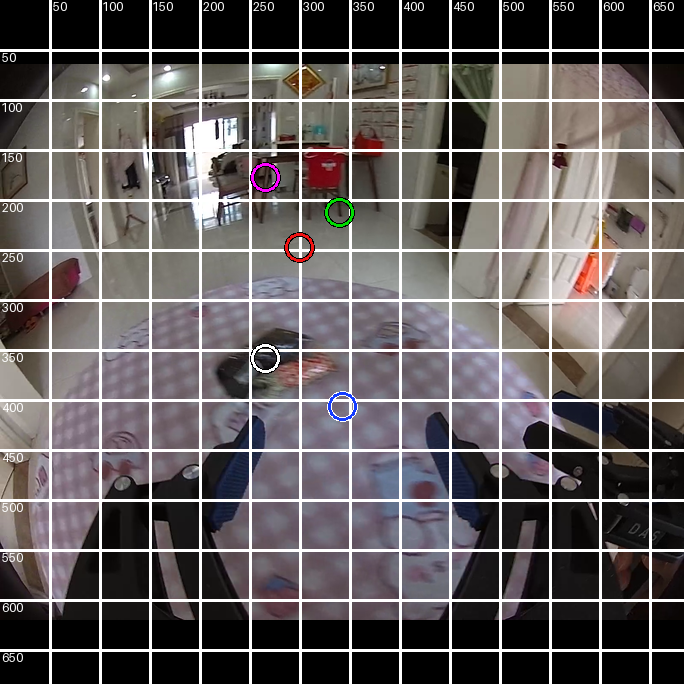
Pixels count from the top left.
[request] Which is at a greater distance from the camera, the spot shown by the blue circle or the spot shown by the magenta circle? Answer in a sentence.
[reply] Measured from the camera, the farther of the spot shown by the blue circle and the spot shown by the magenta circle is the spot shown by the magenta circle.
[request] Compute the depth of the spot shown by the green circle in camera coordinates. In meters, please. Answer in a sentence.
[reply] The distance from the camera to the spot shown by the green circle comes out to 2.581 m.
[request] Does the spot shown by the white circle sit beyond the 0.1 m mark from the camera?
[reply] yes
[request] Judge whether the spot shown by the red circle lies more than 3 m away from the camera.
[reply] no
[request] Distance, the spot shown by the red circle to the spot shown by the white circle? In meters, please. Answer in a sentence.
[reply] From the spot shown by the red circle to the spot shown by the white circle it is 1.962 m.
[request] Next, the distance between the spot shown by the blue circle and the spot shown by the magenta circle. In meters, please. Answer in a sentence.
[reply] A string stretched from the spot shown by the blue circle to the spot shown by the magenta circle would measure 2.696 m.
